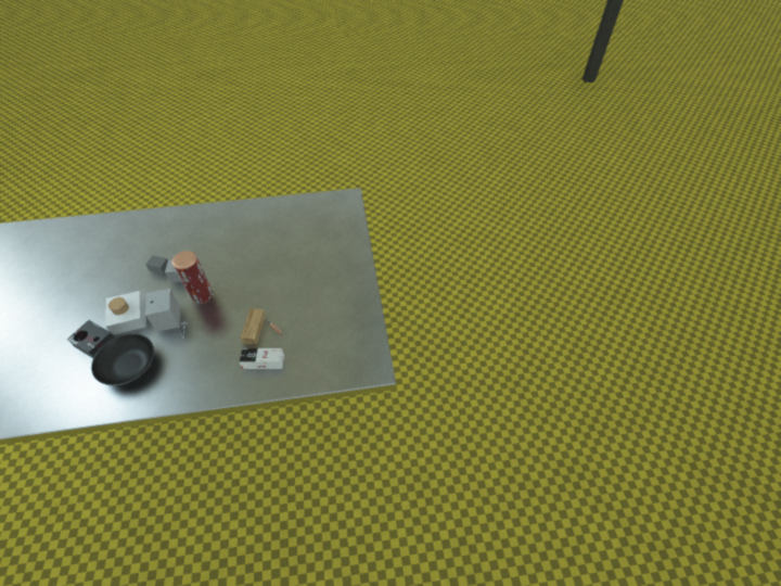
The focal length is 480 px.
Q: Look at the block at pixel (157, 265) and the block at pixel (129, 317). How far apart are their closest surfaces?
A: 8.4 cm.
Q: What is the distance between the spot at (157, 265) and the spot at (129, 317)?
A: 16.7 cm.
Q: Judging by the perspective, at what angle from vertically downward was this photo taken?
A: 38 deg.
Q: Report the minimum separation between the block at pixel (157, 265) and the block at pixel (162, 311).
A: 11.3 cm.
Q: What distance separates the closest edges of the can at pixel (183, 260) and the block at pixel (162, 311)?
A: 2.9 cm.
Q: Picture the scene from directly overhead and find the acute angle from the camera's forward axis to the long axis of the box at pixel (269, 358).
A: 90 deg.
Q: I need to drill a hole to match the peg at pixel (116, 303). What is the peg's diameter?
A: 3.7 cm.
